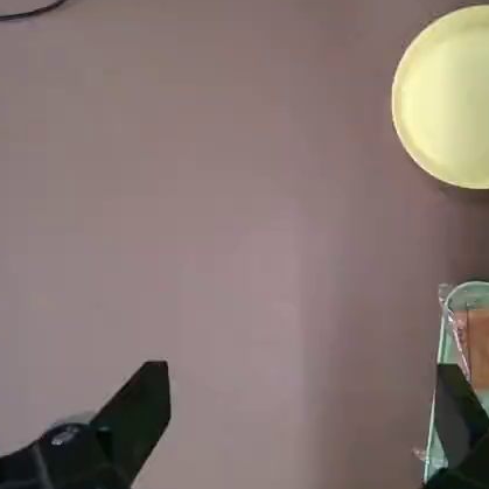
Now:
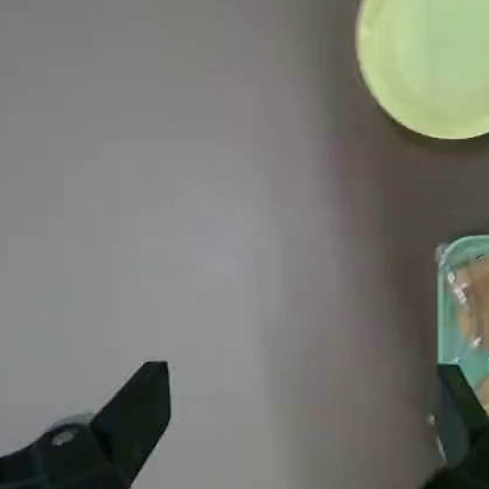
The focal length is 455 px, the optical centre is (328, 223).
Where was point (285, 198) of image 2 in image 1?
[312, 220]
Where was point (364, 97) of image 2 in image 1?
[393, 141]
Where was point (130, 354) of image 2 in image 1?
[163, 333]
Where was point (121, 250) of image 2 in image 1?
[172, 243]
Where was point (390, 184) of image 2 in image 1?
[407, 222]
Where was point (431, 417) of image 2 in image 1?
[417, 451]
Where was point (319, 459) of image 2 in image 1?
[307, 467]
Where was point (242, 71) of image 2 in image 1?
[292, 108]
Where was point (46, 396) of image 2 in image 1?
[93, 355]
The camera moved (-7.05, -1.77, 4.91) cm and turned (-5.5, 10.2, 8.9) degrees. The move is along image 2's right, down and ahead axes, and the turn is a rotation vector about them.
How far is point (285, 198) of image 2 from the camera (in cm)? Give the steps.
In image 1: (312, 220)
Lens distortion: small
With the camera's turn undone = (312, 220) rotated by (5.5, -10.2, -8.9) degrees = (226, 185)
Disparity in x = 226 - 285 = -59 px
Pixels from centre = 226 - 328 = -102 px
Depth = (focal length * move right - pixels from centre * move ahead) / disparity = (455 * (-7.05) - (-102) * 4.91) / (-59) = (-3207.75 - (-500.82)) / (-59) = -2706.93 / (-59) = 45.9 cm
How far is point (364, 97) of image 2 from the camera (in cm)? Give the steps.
In image 1: (393, 141)
Lens distortion: small
With the camera's turn undone = (393, 141) rotated by (5.5, -10.2, -8.9) degrees = (295, 93)
Disparity in x = 295 - 364 = -69 px
Pixels from centre = 295 - 328 = -33 px
Depth = (focal length * move right - pixels from centre * move ahead) / disparity = (455 * (-7.05) - (-33) * 4.91) / (-69) = (-3207.75 - (-162.03)) / (-69) = -3045.72 / (-69) = 44.1 cm
